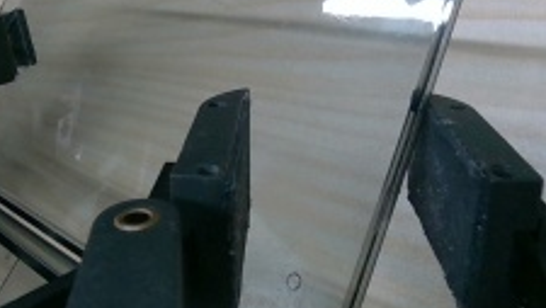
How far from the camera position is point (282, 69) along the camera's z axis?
0.187 meters

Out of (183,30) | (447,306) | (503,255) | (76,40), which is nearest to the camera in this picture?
(503,255)

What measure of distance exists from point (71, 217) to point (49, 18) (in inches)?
5.78

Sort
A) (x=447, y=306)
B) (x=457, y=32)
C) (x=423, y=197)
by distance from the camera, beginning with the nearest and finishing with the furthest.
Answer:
(x=423, y=197)
(x=447, y=306)
(x=457, y=32)

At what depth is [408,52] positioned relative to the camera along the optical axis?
0.532ft

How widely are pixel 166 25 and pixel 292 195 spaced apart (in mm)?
117

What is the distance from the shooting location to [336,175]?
0.514ft

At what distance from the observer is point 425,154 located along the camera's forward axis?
9.2 cm

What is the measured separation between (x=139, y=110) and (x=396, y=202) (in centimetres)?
12.1

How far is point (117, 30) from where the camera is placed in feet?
0.845

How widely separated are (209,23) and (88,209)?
0.090 meters

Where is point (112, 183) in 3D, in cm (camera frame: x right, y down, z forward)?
(-6.2, 1.1, 20.9)

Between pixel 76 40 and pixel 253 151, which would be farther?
pixel 76 40

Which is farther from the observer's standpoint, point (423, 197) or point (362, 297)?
point (362, 297)

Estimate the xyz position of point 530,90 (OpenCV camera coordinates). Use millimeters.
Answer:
(68, -17, 137)

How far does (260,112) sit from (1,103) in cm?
17.7

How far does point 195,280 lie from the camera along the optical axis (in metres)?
0.077

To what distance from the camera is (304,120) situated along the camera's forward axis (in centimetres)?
17.2

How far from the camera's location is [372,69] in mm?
167

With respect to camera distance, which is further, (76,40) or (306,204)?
(76,40)

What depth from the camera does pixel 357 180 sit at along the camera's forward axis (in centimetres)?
15.2

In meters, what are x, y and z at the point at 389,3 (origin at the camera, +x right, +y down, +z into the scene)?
(0.040, -0.051, 0.175)

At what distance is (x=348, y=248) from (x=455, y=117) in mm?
66
